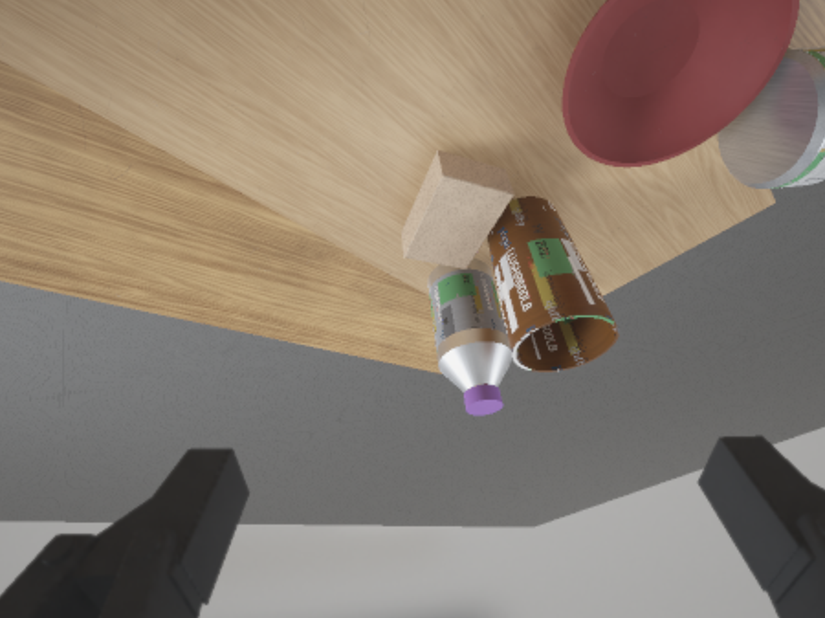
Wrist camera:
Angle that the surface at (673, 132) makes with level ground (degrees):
48
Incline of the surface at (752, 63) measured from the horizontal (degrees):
51
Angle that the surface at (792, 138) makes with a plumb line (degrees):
0
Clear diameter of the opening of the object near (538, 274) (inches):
2.8
